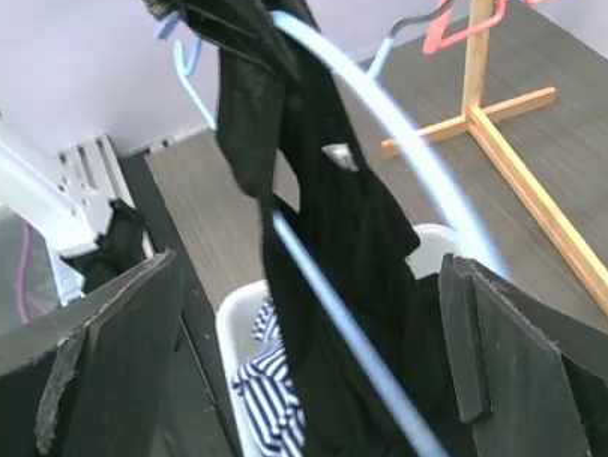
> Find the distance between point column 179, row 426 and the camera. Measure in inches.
roughly 25.4in
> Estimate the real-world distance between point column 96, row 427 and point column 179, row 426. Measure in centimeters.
roughly 59.1cm
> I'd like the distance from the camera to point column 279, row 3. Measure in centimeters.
roughly 31.2cm
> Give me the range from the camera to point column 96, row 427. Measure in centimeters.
roughly 9.1cm
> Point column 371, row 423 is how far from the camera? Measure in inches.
roughly 16.5in
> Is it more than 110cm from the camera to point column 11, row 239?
no
